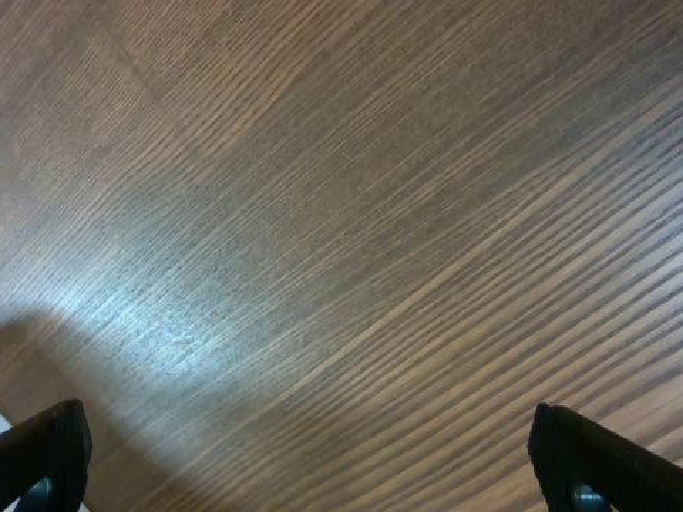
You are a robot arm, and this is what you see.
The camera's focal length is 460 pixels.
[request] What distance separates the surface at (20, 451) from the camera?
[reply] Roughly 7.0 cm.
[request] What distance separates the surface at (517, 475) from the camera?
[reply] Roughly 24.5 cm.
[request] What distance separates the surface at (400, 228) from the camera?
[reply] Roughly 23.3 cm.
